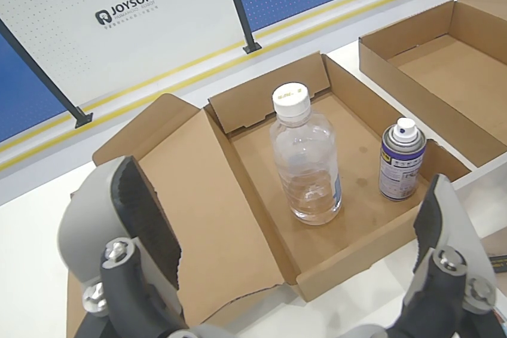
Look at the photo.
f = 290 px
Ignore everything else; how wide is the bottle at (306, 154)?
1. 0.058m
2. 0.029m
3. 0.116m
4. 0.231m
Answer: 1.
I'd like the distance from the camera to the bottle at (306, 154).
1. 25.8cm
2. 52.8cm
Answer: 1.
